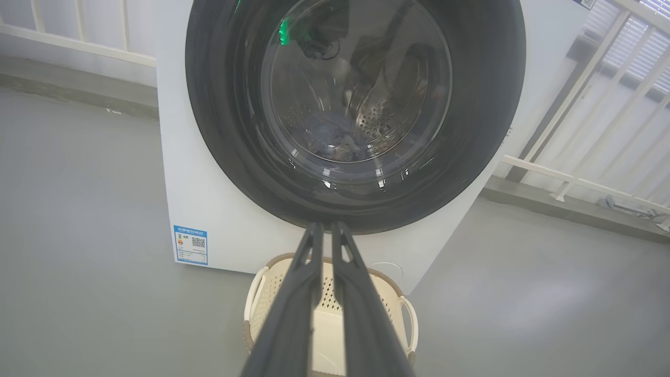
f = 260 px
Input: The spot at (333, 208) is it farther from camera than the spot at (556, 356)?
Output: No.
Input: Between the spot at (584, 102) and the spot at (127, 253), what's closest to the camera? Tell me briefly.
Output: The nearer one is the spot at (127, 253).
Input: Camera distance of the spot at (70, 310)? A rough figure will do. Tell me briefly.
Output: It's roughly 0.43 meters from the lens.
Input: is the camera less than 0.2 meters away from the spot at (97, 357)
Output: No.
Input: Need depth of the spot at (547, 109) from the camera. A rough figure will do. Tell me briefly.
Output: Maybe 1.14 meters.
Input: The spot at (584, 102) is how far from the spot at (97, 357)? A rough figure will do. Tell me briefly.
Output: Somewhere around 1.77 meters.
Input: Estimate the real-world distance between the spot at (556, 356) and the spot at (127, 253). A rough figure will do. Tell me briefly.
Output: Close to 1.06 meters.
